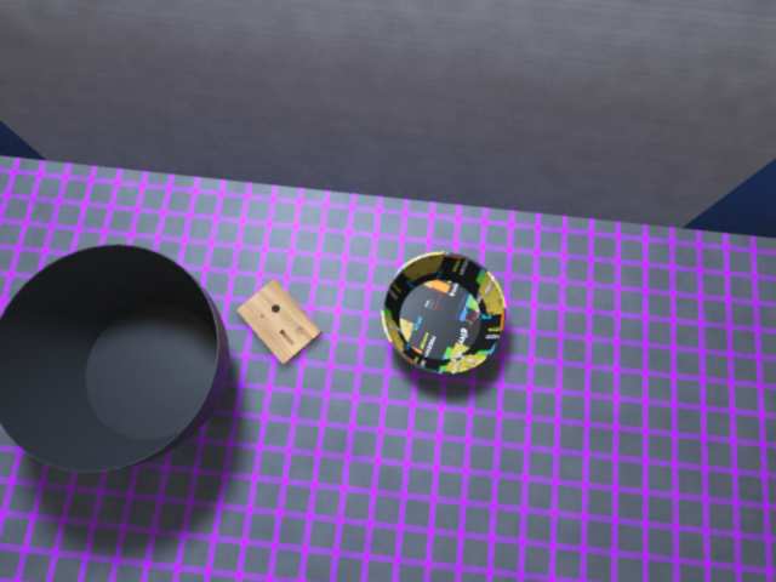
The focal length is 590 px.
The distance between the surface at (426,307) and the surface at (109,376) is 0.395 m.
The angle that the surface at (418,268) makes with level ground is 66 deg.
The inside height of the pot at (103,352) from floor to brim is 0.135 m.
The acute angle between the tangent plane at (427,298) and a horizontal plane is 0 deg.
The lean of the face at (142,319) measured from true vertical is 90 deg.
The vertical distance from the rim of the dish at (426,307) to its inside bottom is 0.045 m.
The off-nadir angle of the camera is 15 deg.
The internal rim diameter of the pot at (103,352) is 0.227 m.
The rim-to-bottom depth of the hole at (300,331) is 0.004 m.
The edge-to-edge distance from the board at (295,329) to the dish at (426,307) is 0.083 m.
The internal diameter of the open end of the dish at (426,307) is 0.140 m.
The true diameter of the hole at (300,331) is 0.011 m.
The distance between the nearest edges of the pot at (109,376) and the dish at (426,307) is 0.175 m.
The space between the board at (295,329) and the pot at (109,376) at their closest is 0.031 m.
